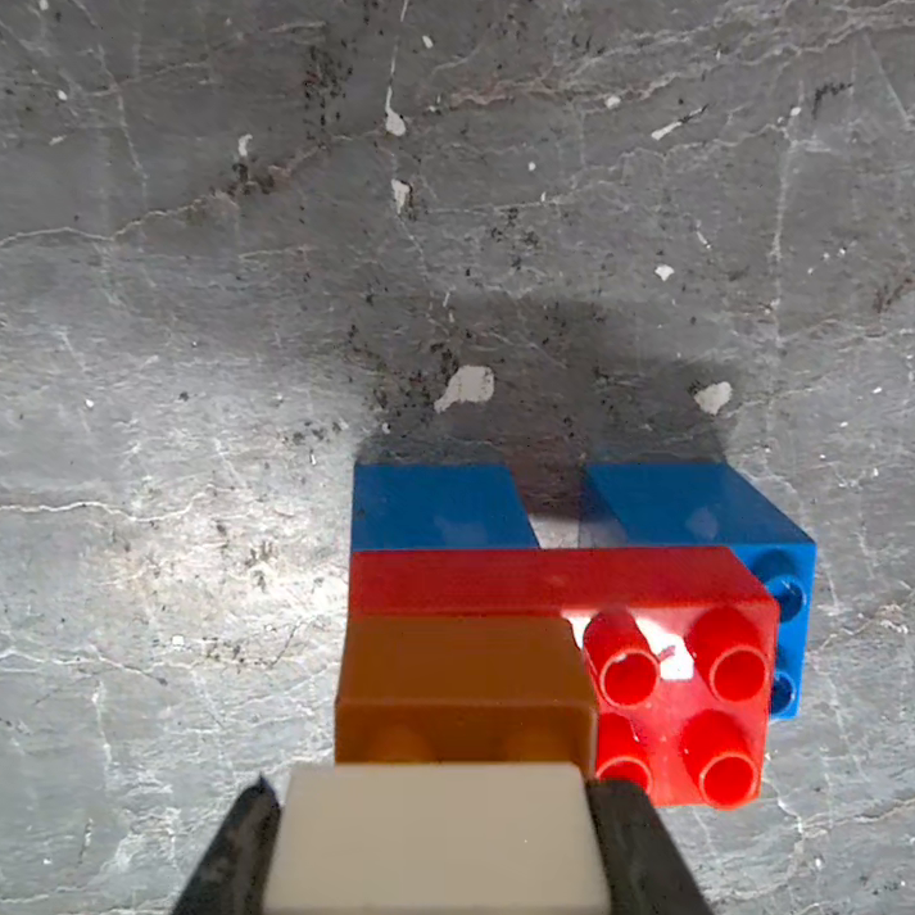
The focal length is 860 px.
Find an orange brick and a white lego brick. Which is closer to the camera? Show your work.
Orange brick: pixel (458, 689), depth ≈ 10.5 cm
White lego brick: pixel (433, 882), depth ≈ 7.7 cm
Depths: 7.7 < 10.5
Closer to the camera: white lego brick
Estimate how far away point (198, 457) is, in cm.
17.2
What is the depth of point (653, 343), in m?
0.18
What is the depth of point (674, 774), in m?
0.13
